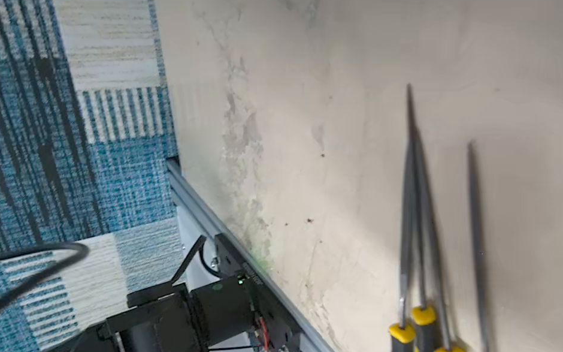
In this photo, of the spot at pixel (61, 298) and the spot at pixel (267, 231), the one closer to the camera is the spot at pixel (267, 231).
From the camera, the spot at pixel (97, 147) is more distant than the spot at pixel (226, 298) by 222 mm.
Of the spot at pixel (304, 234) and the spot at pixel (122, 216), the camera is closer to the spot at pixel (304, 234).
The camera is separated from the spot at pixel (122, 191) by 708 mm.
